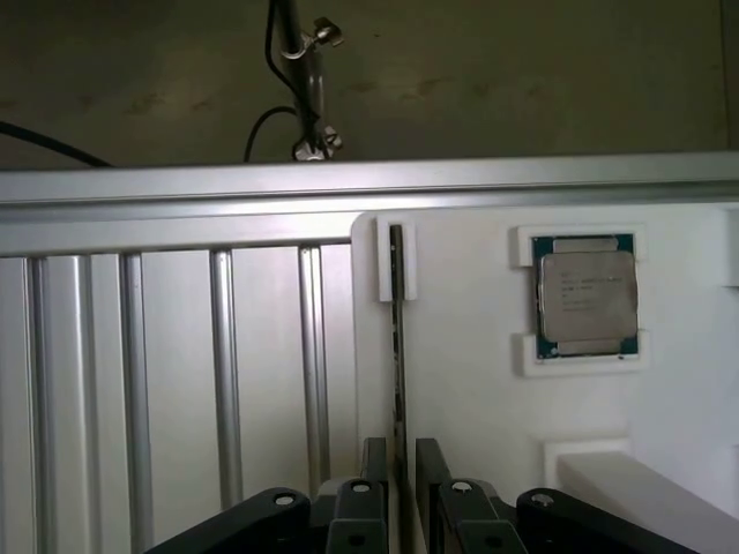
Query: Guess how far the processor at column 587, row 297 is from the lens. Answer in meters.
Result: 0.193 m
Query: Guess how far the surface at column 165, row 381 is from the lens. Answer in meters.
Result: 0.202 m
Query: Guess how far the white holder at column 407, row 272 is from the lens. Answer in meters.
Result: 0.179 m
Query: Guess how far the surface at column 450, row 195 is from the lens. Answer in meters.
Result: 0.215 m
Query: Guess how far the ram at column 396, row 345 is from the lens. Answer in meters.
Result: 0.190 m
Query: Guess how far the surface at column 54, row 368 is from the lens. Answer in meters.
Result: 0.199 m
